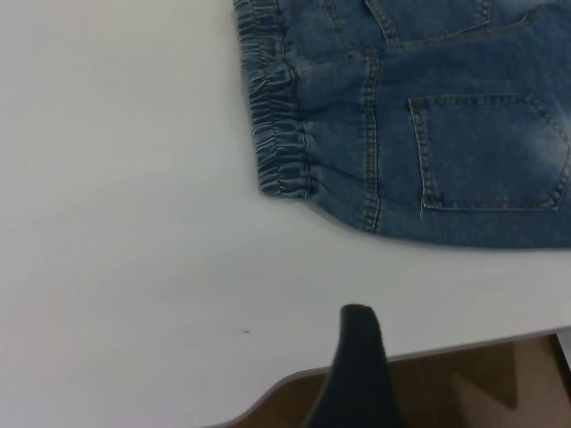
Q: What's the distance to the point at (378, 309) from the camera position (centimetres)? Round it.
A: about 40 centimetres
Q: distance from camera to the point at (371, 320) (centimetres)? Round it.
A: about 12 centimetres
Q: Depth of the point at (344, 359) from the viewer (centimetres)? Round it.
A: about 10 centimetres
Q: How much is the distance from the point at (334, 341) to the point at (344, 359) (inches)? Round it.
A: about 11 inches
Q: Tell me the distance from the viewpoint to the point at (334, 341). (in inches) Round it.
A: about 15 inches
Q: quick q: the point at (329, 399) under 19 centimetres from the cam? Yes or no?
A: yes
